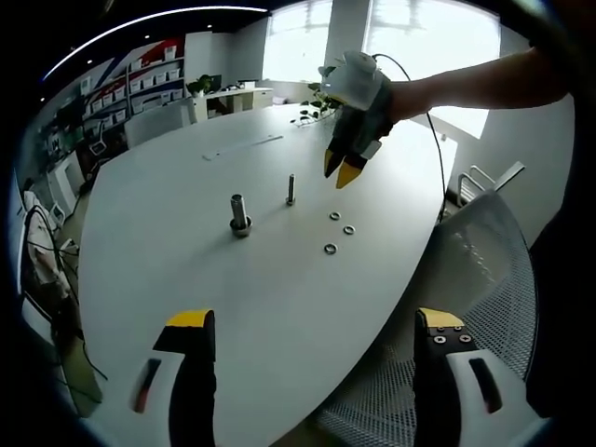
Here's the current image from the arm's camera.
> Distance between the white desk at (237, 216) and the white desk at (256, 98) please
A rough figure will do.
3.76m.
